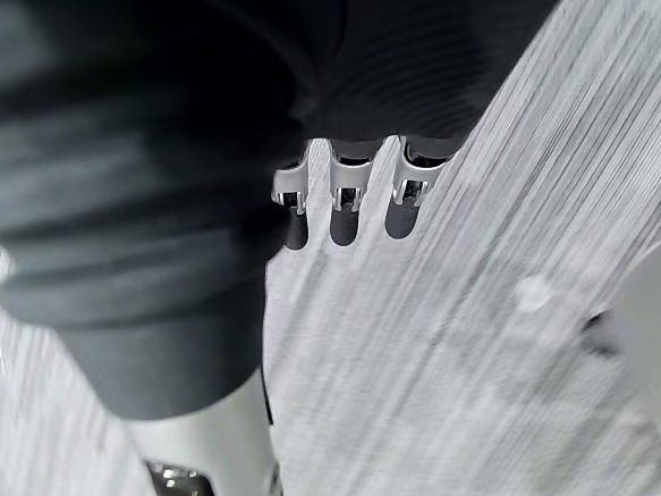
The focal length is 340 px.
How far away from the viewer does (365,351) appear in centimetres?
65.1

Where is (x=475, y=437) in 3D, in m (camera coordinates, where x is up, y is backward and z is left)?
(-0.323, -0.575, -0.247)

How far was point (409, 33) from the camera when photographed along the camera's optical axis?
0.064 metres

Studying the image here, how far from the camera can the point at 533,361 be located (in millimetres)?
538

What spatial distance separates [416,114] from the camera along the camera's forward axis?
0.284 feet

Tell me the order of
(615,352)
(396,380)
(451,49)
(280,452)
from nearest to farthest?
1. (451,49)
2. (615,352)
3. (396,380)
4. (280,452)

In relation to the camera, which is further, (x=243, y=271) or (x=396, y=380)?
(x=396, y=380)

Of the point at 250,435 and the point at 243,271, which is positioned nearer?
the point at 243,271

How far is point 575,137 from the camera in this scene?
516 mm

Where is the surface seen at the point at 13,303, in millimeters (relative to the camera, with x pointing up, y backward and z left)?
(-8, -49, 48)

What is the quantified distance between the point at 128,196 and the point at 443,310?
0.601 m

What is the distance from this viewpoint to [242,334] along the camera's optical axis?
0.225ft

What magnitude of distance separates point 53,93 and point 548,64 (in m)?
0.649

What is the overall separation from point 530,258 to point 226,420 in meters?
0.570

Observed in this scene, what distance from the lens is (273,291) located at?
736 millimetres

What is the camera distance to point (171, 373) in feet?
0.205

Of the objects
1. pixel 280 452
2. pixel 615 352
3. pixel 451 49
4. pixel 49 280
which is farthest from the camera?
pixel 280 452

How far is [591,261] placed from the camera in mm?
507

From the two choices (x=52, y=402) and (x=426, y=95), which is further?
(x=52, y=402)

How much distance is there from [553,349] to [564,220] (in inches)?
7.62

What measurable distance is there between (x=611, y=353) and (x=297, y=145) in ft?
2.035

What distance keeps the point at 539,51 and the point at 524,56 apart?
0.062 feet

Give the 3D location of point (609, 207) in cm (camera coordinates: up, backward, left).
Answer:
(5.6, -49.9, -39.0)
